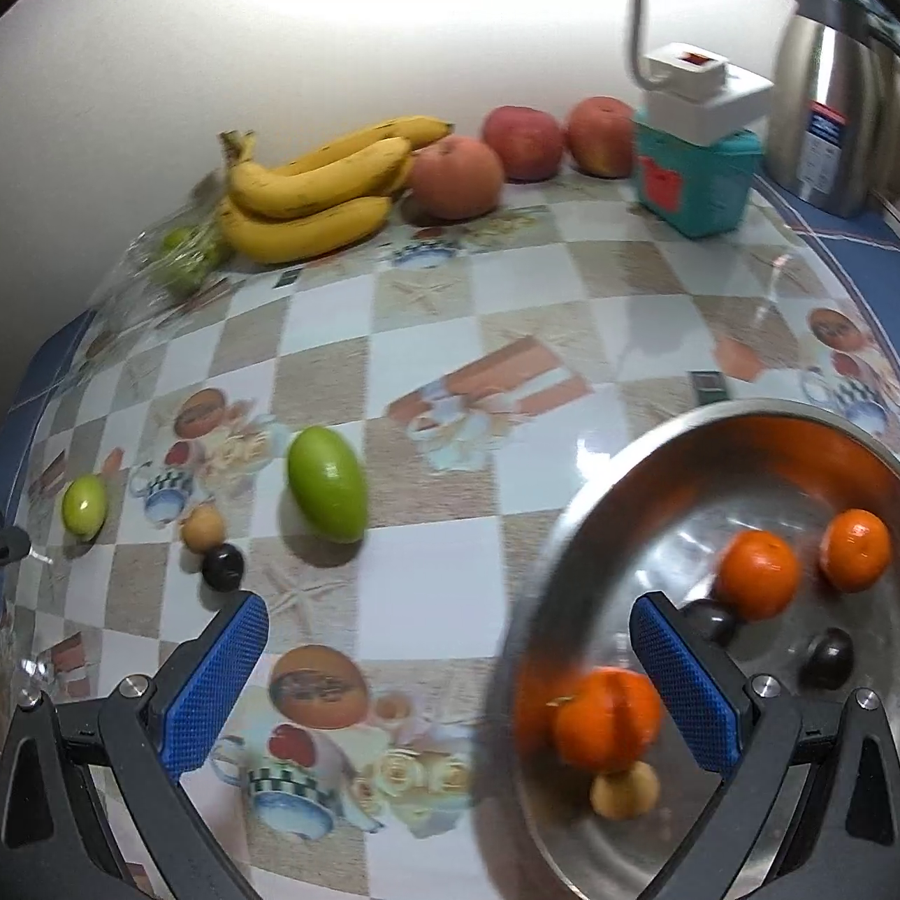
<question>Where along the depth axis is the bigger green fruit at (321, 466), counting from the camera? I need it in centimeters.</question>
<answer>18.2 cm</answer>
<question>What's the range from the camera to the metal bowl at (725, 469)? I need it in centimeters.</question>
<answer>16.2 cm</answer>
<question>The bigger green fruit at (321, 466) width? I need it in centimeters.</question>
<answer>3.3 cm</answer>
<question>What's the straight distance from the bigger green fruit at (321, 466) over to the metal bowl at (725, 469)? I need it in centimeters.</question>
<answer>18.0 cm</answer>
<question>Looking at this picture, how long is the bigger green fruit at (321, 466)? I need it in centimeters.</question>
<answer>5.5 cm</answer>
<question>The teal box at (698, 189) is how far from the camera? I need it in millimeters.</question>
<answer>203 mm</answer>
